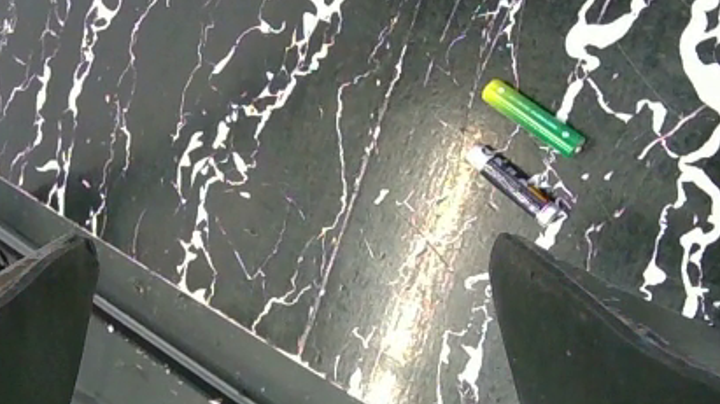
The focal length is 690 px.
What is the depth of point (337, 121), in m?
0.325
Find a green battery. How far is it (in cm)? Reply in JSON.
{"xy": [519, 109], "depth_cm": 26.9}
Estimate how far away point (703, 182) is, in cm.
24.1
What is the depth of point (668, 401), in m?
0.079
